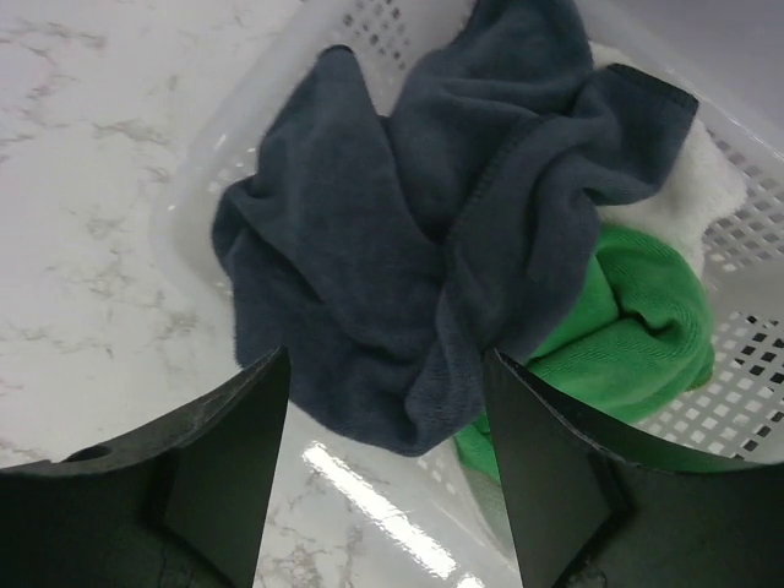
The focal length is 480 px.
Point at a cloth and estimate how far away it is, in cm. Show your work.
Pixel: (398, 245)
Edge pixels: (291, 98), (572, 305)
Apparent size = √((572 - 291)² + (305 - 98)²) = 349 px
True size ≈ 18.5 cm
Depth = focal length · true size / apparent size = 480 · 18.5 / 349 = 25.4 cm
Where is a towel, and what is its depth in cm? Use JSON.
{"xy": [703, 190], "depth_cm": 22.8}
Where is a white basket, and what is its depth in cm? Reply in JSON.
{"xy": [733, 417], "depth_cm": 27.1}
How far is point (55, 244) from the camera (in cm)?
38.9
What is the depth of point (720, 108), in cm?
24.1
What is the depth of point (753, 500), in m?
0.04
